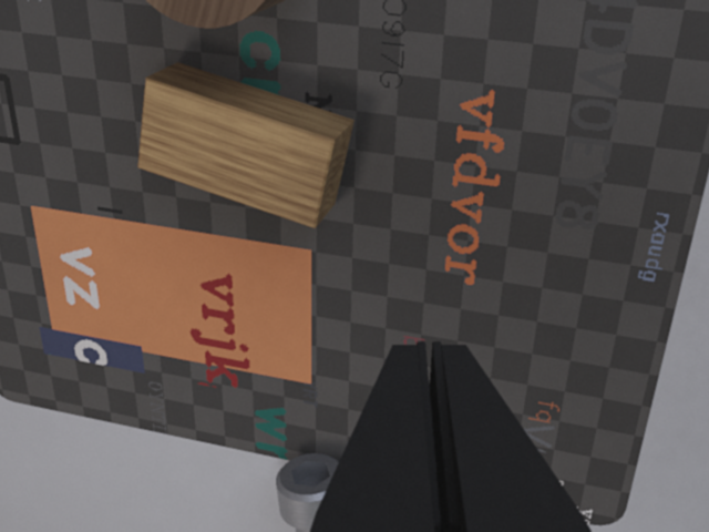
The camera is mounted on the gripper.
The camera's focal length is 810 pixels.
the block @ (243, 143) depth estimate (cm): 28
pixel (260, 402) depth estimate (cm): 37
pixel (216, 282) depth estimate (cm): 34
